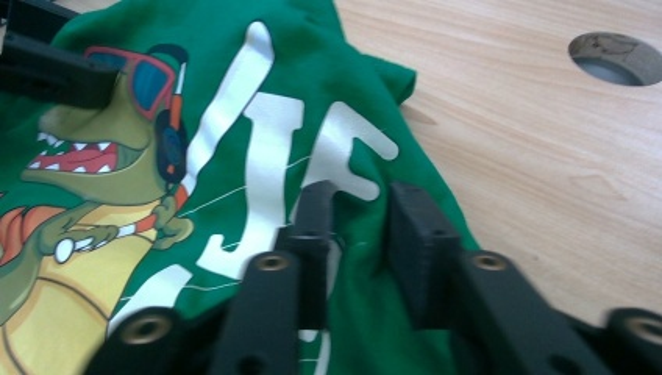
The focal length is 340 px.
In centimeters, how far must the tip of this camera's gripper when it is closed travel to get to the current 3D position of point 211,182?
5.4

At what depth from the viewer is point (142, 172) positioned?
14.0 cm

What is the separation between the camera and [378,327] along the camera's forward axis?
0.299 feet

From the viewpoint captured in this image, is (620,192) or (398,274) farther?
(620,192)

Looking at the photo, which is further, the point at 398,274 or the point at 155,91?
the point at 155,91

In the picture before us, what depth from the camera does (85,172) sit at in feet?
0.47

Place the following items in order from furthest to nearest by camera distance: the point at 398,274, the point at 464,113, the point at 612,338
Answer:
the point at 464,113
the point at 398,274
the point at 612,338

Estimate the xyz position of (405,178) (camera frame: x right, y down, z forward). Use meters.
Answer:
(0.024, -0.003, 0.108)

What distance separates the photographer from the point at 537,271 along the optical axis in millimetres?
125

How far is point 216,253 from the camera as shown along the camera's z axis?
110 mm

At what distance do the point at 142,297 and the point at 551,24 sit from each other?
0.26 m

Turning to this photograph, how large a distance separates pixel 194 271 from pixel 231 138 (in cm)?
4.7

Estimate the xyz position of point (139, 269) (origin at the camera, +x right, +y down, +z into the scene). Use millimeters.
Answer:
(-59, 26, 105)

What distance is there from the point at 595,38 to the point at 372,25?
134 mm

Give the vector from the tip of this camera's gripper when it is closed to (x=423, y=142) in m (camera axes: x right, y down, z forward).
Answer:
(0.036, -0.028, 0.050)

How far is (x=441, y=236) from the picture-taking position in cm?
7.3

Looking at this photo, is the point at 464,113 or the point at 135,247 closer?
the point at 135,247

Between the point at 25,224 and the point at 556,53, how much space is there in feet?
0.88

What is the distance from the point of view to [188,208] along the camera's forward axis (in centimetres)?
12.4

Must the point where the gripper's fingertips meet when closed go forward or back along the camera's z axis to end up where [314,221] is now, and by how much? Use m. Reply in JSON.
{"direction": "back", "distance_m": 0.031}

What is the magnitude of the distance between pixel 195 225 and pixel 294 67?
0.212 ft

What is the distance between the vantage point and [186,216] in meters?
0.12

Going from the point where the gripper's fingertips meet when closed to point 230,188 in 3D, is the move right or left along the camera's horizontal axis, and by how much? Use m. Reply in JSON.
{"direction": "left", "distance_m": 0.044}

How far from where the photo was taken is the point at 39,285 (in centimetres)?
10.3

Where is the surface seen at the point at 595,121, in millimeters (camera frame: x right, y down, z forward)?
(130, -32, 165)

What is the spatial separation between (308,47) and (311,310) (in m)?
0.08

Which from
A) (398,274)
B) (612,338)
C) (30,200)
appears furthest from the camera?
(30,200)
